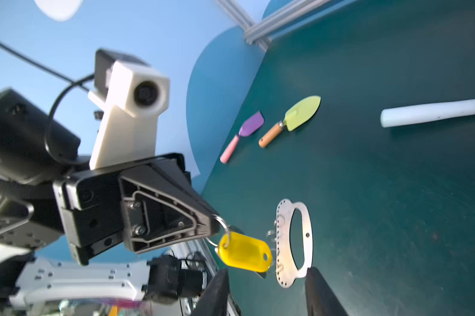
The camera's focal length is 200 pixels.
If the keys @ (244,252) and the whole green shovel @ (302,113) were lined up directly in front of the lens without changing how far each is from it, which would be at least partly hidden, the keys @ (244,252) or the whole green shovel @ (302,113)? Answer: the whole green shovel
Which of the gripper's sides, left or right, faces away from the whole green shovel @ (302,113) from the wrist camera's view? Answer: left
